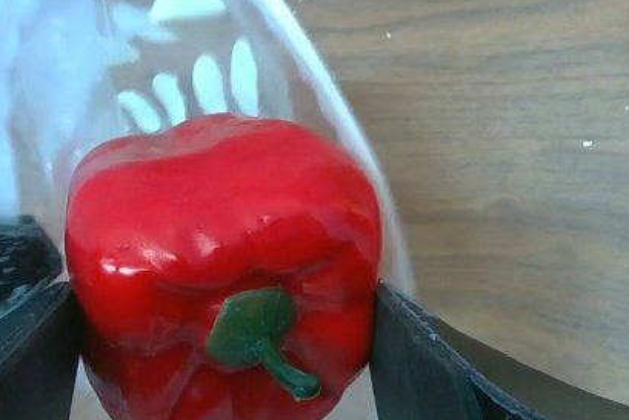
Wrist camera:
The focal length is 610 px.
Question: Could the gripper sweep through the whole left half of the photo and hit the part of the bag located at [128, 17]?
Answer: Yes.

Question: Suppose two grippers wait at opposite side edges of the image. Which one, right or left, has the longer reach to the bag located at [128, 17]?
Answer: Right.

